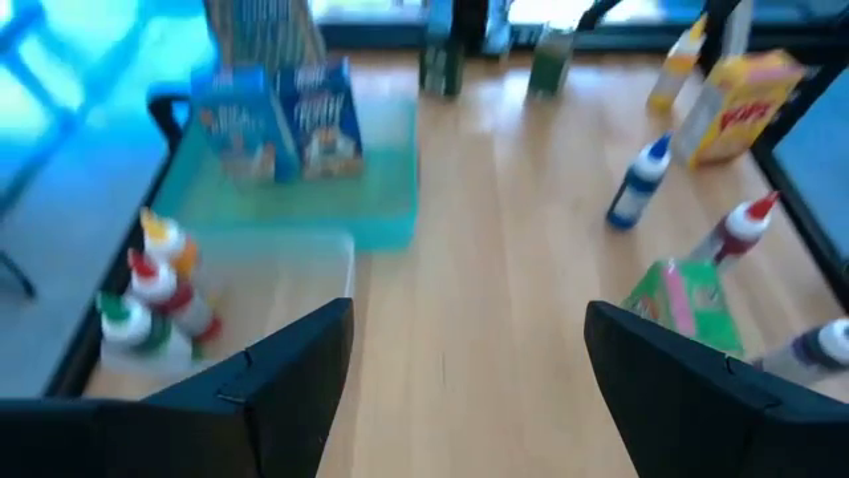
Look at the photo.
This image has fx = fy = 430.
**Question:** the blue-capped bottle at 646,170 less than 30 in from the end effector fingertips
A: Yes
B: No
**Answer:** A

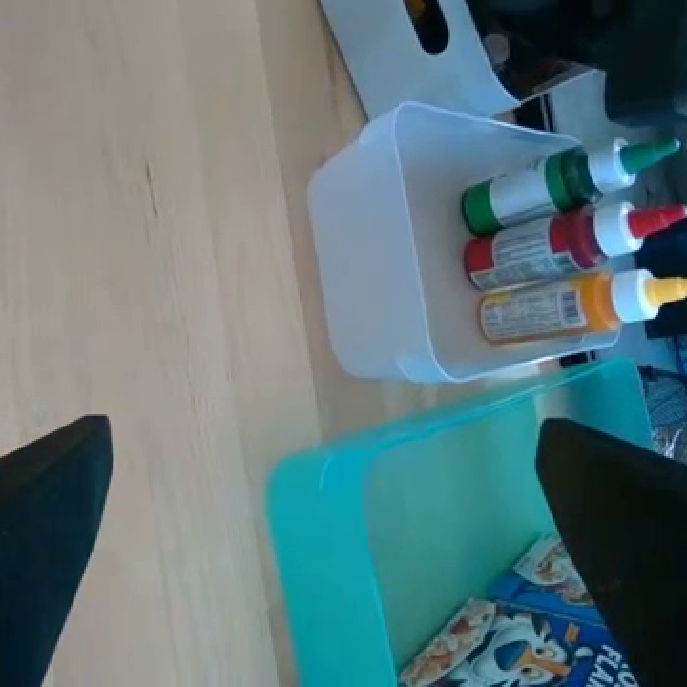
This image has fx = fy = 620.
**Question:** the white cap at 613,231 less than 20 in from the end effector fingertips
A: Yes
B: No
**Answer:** A

